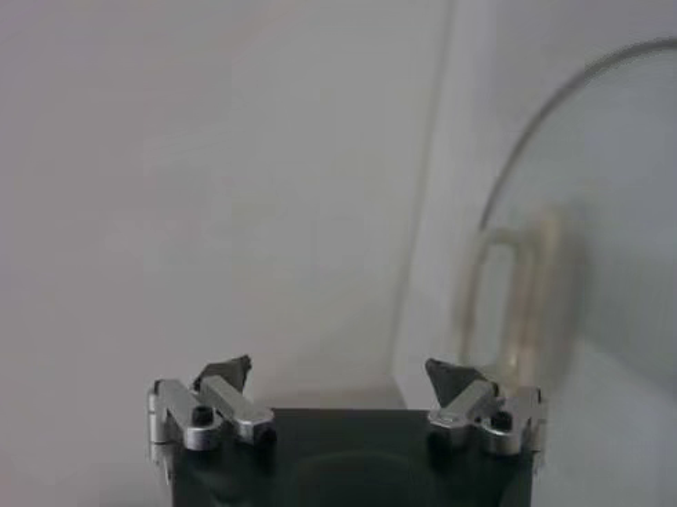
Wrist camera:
point [425, 237] vs point [510, 476] farther - point [425, 237]
point [210, 215] vs point [395, 471] farther - point [210, 215]
point [39, 102] camera range - 54.0 cm
point [395, 471] / point [510, 476] distance - 3.4 cm
point [86, 205] camera distance - 57.1 cm
point [148, 292] distance to camera - 60.4 cm
